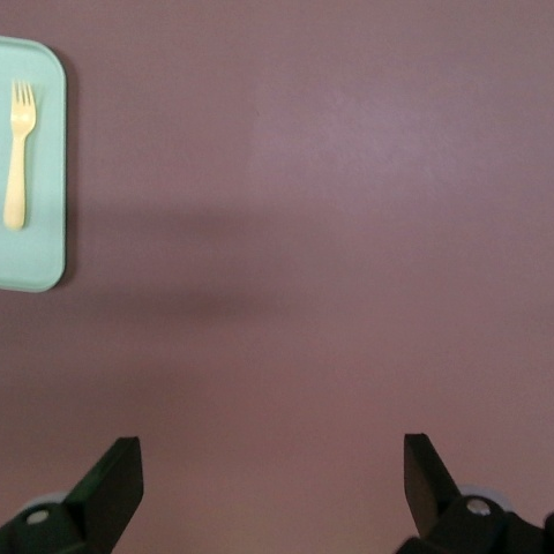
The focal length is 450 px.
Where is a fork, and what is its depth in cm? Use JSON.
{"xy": [17, 151], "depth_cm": 48.2}
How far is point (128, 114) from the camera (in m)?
0.48
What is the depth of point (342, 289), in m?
0.53
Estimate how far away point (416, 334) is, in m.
0.55
